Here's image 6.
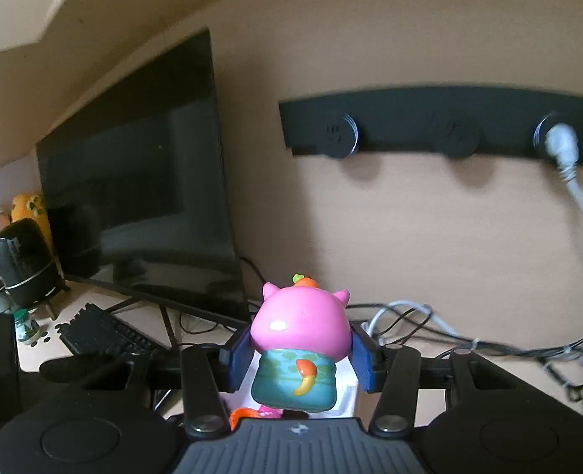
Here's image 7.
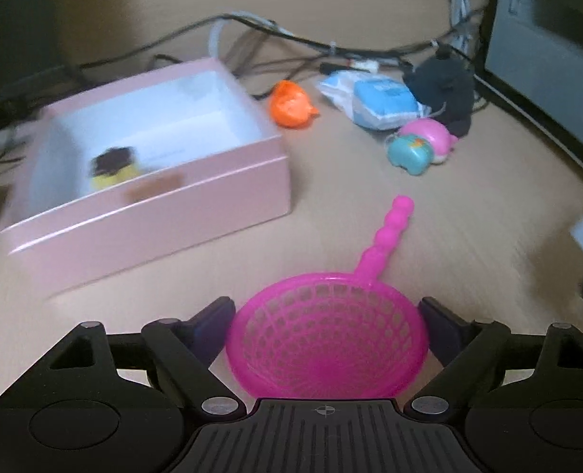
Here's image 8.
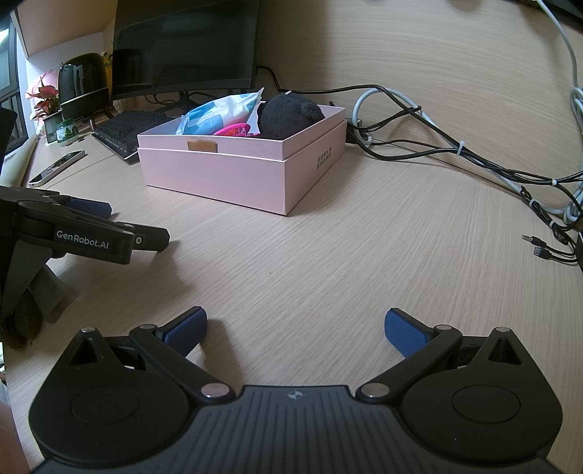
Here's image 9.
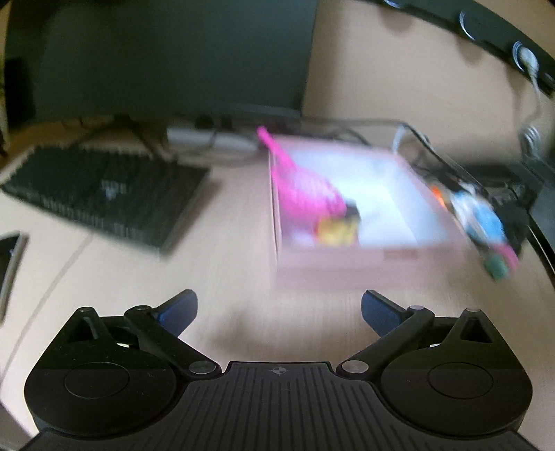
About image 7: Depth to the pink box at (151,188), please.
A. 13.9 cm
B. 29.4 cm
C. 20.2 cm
C
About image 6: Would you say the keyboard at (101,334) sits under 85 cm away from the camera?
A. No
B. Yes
B
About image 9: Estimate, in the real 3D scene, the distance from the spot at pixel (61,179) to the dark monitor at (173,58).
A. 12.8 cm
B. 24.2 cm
B
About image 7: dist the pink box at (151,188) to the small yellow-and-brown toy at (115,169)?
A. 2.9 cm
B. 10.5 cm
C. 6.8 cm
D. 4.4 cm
C
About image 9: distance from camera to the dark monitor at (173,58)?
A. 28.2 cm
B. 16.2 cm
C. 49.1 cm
A
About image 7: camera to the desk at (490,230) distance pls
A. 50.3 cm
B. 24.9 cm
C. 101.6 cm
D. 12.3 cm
B
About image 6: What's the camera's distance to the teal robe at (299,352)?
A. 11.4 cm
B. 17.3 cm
A
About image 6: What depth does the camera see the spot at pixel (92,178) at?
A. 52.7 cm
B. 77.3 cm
A
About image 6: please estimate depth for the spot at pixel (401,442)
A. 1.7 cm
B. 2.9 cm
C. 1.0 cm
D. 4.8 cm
D
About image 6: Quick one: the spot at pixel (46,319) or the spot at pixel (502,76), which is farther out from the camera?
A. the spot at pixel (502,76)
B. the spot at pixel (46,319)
B
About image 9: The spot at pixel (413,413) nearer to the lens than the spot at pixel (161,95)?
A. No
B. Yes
B
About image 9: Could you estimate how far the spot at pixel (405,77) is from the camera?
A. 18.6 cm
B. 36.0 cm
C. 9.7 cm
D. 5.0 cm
B
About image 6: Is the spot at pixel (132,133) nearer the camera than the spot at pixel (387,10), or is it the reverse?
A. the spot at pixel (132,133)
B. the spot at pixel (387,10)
B
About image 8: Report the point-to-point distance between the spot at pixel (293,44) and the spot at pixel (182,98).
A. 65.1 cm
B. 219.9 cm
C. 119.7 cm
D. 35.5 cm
D
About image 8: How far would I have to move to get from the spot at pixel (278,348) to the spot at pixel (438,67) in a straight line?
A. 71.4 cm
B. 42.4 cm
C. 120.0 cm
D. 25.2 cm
B
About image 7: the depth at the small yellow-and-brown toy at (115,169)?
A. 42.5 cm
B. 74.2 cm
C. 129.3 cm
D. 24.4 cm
D
